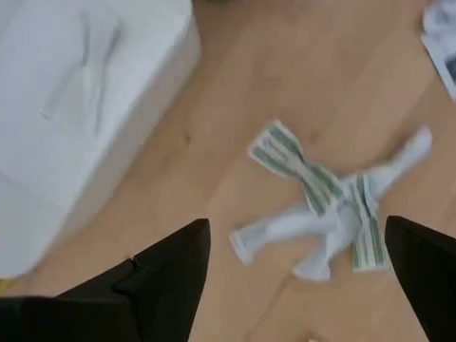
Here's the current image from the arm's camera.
fingertips → the white bin at (56, 95) (inches): 8.6
